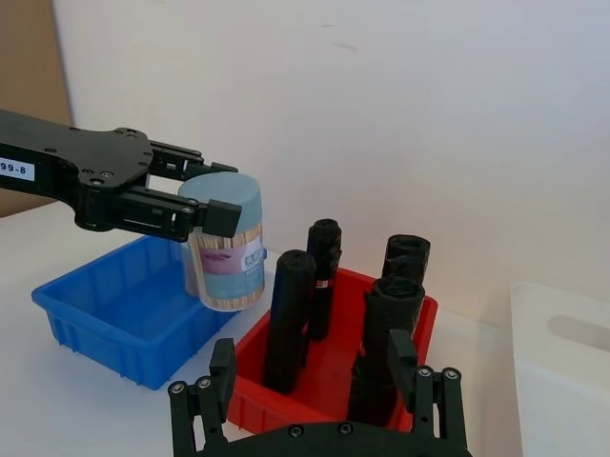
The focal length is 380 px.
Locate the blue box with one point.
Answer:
(105, 314)

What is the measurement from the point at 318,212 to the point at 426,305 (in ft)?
0.765

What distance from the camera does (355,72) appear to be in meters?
0.518

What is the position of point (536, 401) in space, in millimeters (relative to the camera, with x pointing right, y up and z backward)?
(272, -202, -435)

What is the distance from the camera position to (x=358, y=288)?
0.516m

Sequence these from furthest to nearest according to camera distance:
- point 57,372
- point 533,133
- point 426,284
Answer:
point 426,284
point 533,133
point 57,372

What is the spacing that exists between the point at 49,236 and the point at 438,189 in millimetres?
664

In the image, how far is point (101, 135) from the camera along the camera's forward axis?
0.221m

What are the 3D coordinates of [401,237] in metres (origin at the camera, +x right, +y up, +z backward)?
(0.111, -0.010, -0.423)

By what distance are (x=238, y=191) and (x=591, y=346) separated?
1.544 feet

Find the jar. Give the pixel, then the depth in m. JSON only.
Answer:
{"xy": [229, 262], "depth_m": 0.229}

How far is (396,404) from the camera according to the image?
1.217ft

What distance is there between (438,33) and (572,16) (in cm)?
13.5

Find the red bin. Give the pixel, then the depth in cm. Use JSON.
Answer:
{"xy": [267, 405], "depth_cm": 32.5}

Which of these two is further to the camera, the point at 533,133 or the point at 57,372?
the point at 533,133

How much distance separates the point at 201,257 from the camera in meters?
0.230

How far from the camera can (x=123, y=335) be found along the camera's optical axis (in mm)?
372

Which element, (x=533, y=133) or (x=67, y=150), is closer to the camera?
(x=67, y=150)

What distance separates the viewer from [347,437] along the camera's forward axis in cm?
11.3

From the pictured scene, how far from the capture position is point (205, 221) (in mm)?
205
